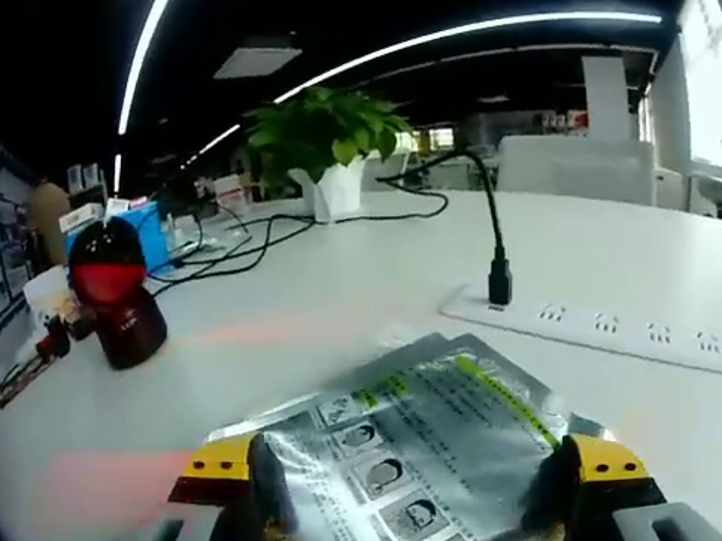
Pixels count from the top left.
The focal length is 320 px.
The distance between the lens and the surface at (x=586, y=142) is 61.3 cm.
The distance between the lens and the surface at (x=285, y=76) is 419.5 cm.
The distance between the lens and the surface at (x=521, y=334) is 18.4 cm.
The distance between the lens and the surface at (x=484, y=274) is 28.2 cm.
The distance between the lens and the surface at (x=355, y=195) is 73.4 cm.
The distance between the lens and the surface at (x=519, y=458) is 9.0 cm.
